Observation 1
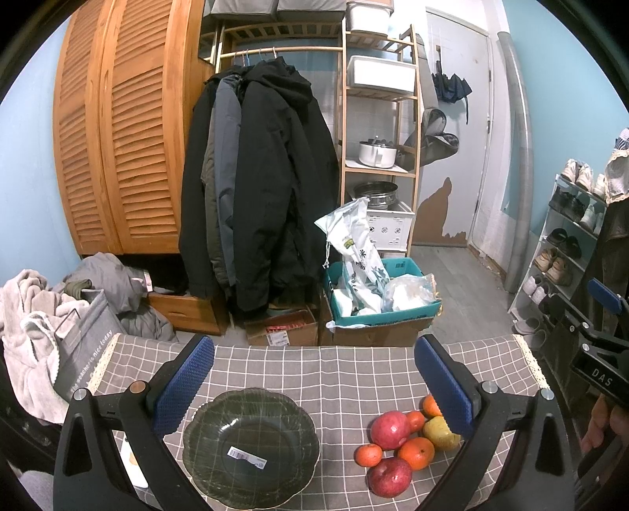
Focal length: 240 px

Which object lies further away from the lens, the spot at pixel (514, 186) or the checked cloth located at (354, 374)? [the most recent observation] The spot at pixel (514, 186).
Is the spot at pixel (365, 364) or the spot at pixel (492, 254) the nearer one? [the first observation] The spot at pixel (365, 364).
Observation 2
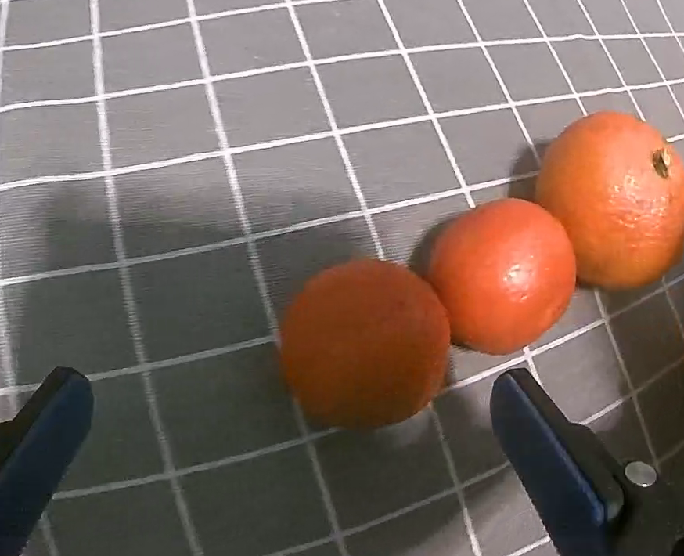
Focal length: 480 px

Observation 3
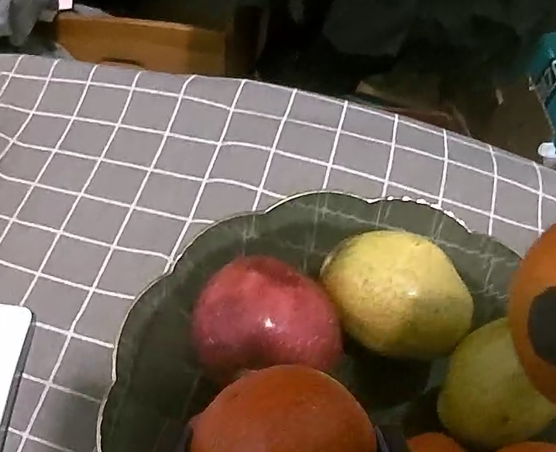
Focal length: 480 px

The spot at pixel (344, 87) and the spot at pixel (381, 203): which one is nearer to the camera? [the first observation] The spot at pixel (344, 87).
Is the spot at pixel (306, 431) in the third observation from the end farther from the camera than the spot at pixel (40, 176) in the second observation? Yes.
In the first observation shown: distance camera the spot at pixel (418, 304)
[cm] 71.8 centimetres.
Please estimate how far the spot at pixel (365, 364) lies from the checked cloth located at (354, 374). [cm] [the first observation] 3.8 centimetres.
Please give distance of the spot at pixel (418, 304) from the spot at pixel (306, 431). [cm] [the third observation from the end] 53.8 centimetres.
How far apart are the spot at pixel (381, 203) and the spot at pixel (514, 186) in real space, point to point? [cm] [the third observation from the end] 129.0 centimetres.
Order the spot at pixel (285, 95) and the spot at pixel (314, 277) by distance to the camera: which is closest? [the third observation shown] The spot at pixel (314, 277).
